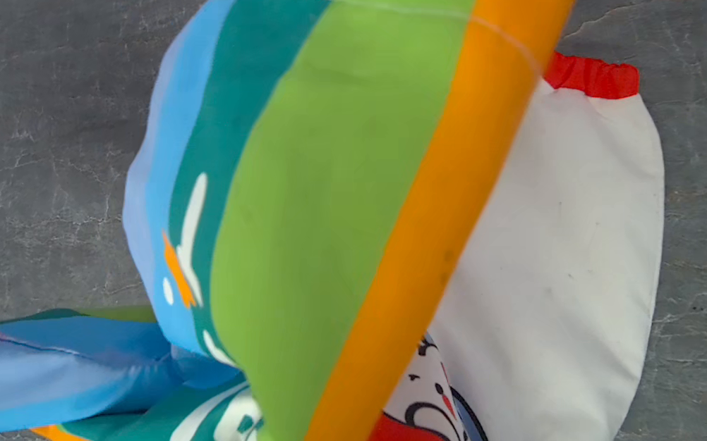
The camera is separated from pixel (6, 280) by 46.9 cm.
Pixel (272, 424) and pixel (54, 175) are 49.4 cm apart.
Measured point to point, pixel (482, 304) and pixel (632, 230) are 10.5 cm apart.
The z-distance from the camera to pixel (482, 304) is 33.1 cm.
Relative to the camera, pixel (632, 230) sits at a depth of 32.4 cm.
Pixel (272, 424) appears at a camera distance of 7.6 cm.
